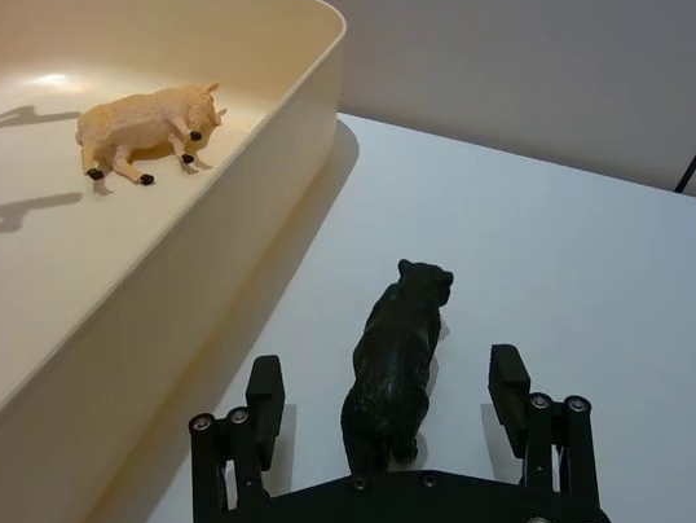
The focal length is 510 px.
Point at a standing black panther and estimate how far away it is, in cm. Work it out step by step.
Location: (397, 356)
Edges: (352, 361), (430, 376)
Span in the image = sqrt((430 - 352)^2 + (376 - 361)^2) = 79 px
Actual span: about 2.6 cm
Depth = focal length * actual span / span in the image = 510 * 2.6 / 79 = 16.8 cm
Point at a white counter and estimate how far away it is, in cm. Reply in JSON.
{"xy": [608, 259], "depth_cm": 26.9}
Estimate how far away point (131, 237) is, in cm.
25.7
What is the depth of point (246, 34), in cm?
31.3
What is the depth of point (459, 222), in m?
0.280
